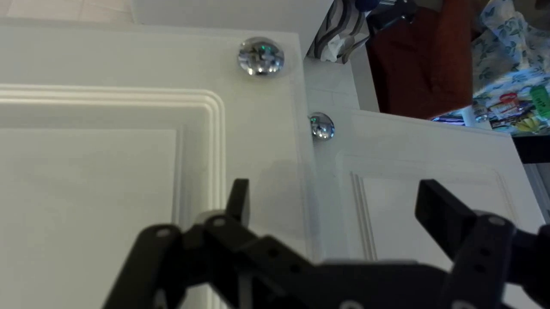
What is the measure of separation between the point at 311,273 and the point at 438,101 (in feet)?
4.969

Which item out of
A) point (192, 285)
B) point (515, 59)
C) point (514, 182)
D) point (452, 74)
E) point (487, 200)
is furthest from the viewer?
point (515, 59)

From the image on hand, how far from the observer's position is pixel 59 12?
0.618 metres

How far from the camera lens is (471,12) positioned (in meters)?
1.641

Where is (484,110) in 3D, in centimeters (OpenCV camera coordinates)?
(105.4, -22.8, 159.7)

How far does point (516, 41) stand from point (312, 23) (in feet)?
4.469

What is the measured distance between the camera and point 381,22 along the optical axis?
2.701ft

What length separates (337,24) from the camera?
76.4cm

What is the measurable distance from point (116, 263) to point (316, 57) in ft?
2.375

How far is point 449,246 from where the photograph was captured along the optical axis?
13.2cm

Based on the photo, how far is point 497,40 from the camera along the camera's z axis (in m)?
1.538

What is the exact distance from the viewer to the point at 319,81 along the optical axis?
2.627ft

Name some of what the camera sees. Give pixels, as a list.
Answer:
- open cabinet door [108,180]

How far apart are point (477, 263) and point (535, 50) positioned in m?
1.896

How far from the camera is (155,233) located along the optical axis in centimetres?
10.5

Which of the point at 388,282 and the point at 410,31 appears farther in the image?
the point at 410,31

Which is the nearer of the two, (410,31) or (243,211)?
(243,211)

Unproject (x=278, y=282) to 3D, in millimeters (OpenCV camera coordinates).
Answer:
(1, 33, 80)
